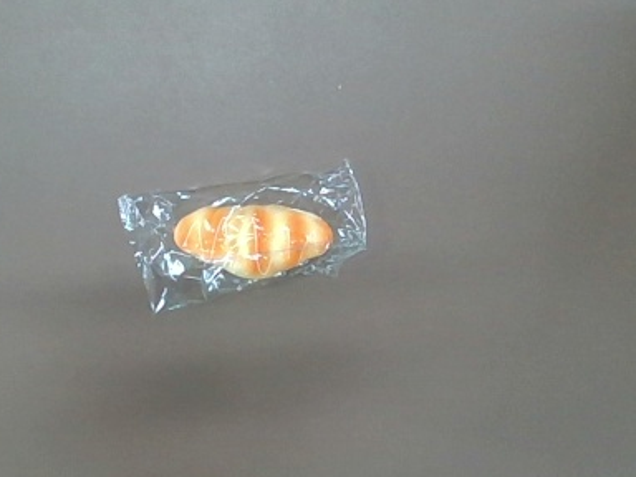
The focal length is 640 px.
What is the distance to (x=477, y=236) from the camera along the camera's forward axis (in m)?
0.592

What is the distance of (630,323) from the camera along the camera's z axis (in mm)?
628

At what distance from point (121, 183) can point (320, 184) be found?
0.558 feet

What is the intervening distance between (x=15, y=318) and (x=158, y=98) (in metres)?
0.232

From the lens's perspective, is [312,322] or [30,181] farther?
[312,322]

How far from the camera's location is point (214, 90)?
0.539 meters

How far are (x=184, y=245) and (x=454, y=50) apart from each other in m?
0.279

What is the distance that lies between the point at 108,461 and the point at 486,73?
48.5 centimetres

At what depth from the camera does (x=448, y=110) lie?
1.872 ft

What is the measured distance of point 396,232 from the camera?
0.581 m

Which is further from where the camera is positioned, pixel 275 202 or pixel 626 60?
pixel 626 60

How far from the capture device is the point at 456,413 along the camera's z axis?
0.618 meters

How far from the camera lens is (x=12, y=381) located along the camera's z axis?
55.1 centimetres

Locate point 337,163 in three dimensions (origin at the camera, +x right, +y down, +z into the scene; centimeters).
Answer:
(1.5, -6.4, 56.4)

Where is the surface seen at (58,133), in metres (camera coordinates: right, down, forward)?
(-0.217, -0.088, 0.525)

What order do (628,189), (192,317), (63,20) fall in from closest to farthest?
(63,20) → (192,317) → (628,189)

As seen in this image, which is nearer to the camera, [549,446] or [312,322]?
[312,322]

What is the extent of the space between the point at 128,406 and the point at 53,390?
70 mm

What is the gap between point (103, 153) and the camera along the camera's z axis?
1.749 feet

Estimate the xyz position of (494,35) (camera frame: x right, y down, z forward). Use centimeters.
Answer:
(14.4, -16.7, 56.7)

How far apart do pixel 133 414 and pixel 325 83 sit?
342 millimetres

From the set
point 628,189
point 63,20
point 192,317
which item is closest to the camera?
point 63,20

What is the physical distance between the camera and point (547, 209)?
59.8 centimetres
